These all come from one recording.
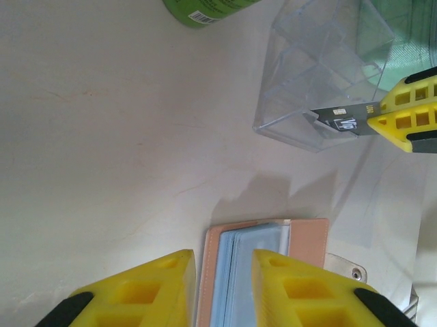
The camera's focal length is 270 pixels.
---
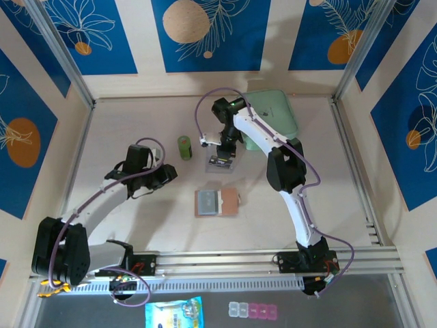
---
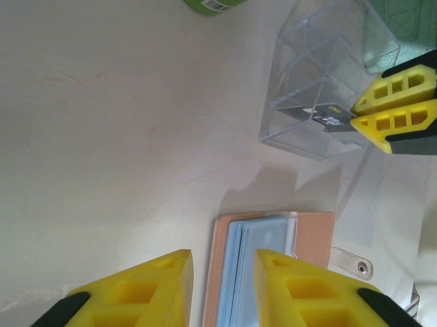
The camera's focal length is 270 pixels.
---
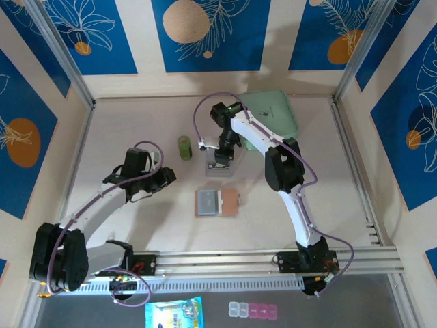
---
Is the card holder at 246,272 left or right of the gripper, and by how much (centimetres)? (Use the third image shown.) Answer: That's 2.1cm to the right.
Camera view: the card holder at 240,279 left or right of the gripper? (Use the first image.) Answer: Right, no doubt.
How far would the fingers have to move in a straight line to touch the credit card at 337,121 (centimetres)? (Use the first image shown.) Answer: Looks like 19.4cm.
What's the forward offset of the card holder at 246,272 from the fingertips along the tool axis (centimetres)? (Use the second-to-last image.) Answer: 8.8cm or so.
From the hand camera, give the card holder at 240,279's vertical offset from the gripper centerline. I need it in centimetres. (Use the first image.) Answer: It's 10.9cm down.
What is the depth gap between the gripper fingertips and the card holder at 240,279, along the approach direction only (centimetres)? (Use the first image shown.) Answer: Looks like 8.7cm.
